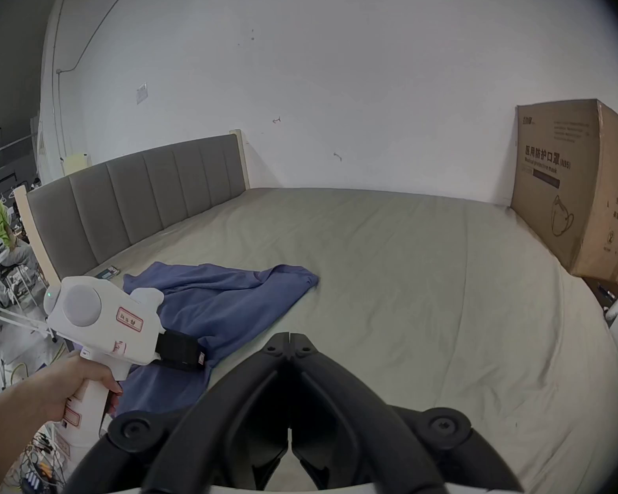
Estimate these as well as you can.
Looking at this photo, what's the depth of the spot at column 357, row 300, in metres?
0.397 m

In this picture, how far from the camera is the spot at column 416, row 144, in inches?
36.3 in

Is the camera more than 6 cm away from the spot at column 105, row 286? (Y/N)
Y

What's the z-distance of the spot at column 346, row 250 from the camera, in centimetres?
56.5 cm

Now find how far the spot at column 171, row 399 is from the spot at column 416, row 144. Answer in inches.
47.5 in

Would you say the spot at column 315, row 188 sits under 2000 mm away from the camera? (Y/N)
Y

